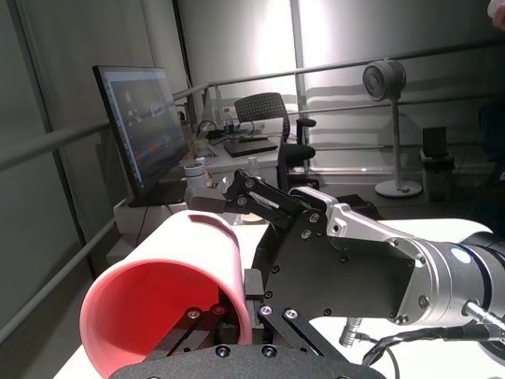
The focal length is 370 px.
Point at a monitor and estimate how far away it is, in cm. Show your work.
Location: (143, 130)
Edges: (127, 67), (162, 177)
Span in pixels = sqrt((162 - 127)**2 + (177 - 67)**2) = 115 px
Physical span ~ 36.5 cm
Depth = focal length * physical span / span in pixels = 370 * 36.5 / 115 = 117.4 cm
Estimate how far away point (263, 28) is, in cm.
331.0
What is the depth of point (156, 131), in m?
1.285
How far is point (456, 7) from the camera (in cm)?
282.7
